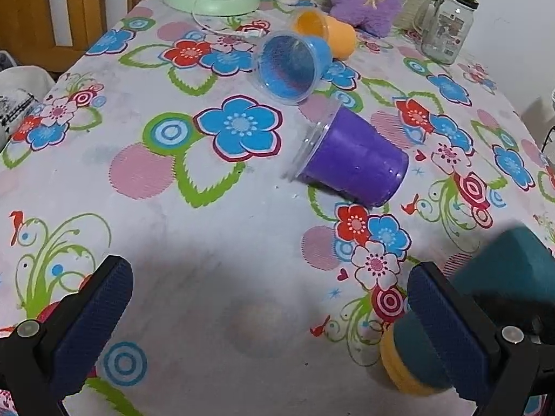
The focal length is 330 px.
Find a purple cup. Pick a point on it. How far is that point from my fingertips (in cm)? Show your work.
Where the fingertips would meet: pixel (266, 250), depth ≈ 13.1 cm
Purple cup: pixel (351, 160), depth ≈ 24.0 cm
Forward = object depth − fingertip depth = 24.0 − 13.1 = 10.9 cm
Right of the fingertips ≈ 6.2 cm
Down from the fingertips ≈ -3.7 cm
Straight-line distance = √(forward² + right² + down²) = √(10.9² + 6.2² + (-3.7)²) = 13.1 cm
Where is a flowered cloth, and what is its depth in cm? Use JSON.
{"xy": [157, 198], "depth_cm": 24.5}
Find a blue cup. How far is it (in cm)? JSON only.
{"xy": [292, 60], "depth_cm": 35.8}
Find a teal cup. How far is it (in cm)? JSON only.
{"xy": [508, 273], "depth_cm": 12.0}
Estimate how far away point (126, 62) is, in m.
0.365
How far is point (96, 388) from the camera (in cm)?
14.1
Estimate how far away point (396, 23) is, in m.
0.641
